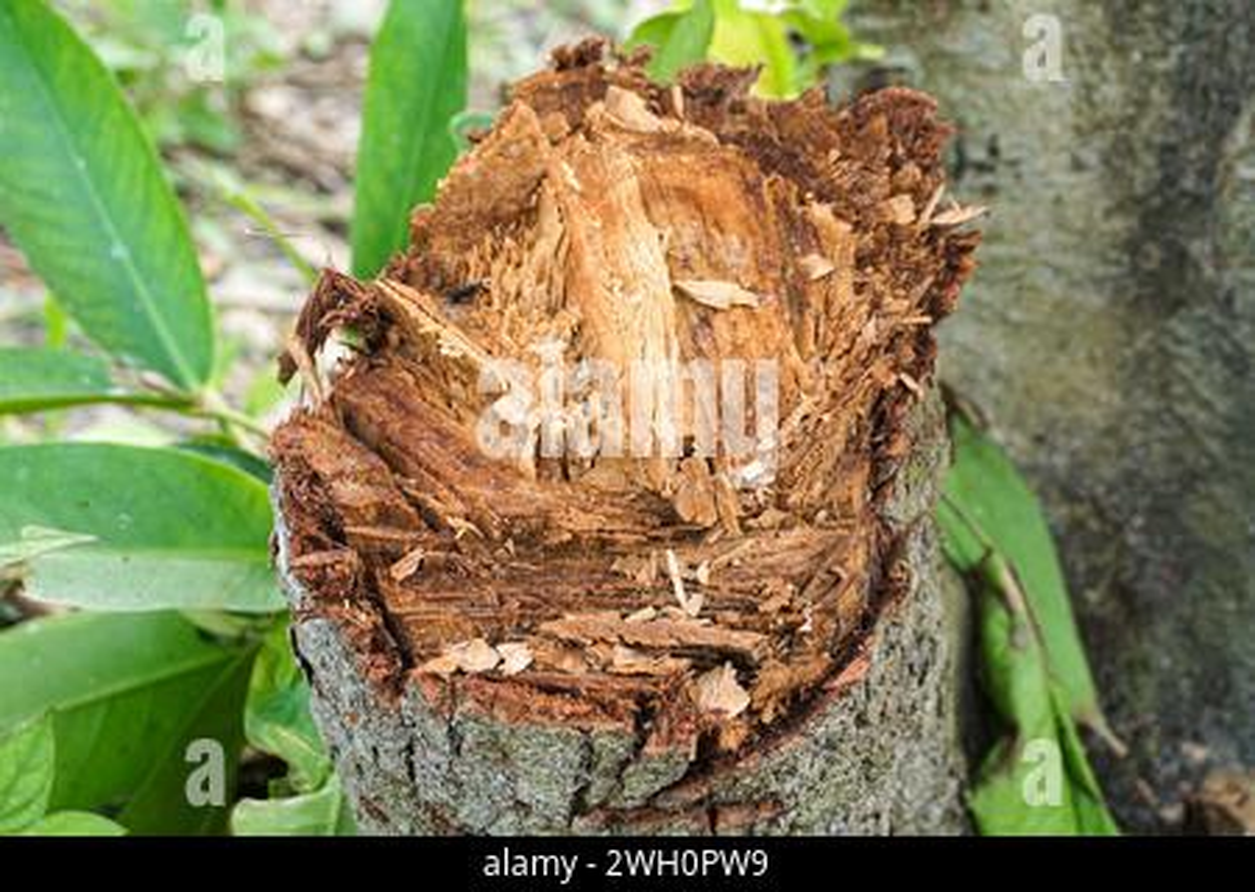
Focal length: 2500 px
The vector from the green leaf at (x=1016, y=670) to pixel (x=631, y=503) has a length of 19.2 cm.
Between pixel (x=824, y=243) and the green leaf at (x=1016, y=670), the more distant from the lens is the green leaf at (x=1016, y=670).
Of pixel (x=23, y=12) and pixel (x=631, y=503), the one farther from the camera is pixel (x=23, y=12).
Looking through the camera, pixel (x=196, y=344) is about 78.1 cm away.
